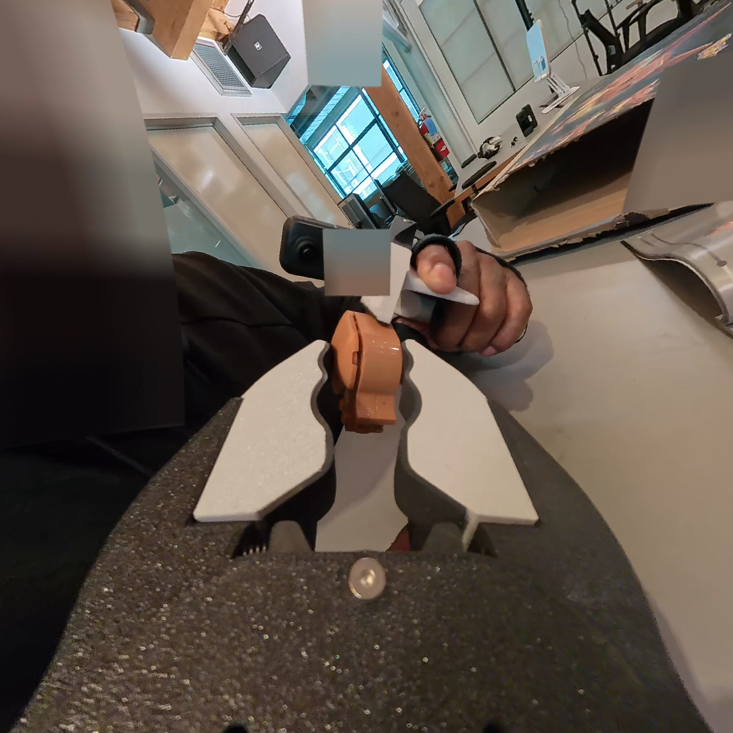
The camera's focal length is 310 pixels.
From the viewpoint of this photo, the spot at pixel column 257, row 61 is 328.9cm away.
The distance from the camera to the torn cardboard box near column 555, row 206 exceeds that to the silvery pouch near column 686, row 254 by 26.1cm.
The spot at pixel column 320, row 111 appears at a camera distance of 450.5cm.
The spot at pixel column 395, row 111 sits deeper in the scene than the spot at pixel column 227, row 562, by 236.0cm.
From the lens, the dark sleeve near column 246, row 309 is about 36.8cm away.
